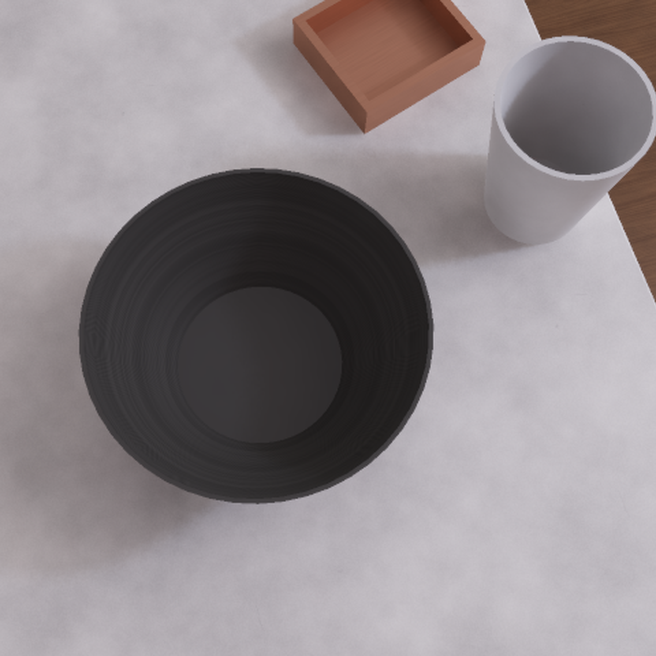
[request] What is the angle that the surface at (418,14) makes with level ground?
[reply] 1°.
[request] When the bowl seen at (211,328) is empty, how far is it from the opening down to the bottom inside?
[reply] 6cm.
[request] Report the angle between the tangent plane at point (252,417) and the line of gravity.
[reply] 90°.
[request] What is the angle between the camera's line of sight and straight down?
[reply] 19°.
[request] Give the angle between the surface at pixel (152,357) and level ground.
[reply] 52°.
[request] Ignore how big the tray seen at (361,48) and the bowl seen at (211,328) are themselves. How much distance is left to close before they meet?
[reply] 8cm.
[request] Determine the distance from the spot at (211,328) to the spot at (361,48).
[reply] 20cm.
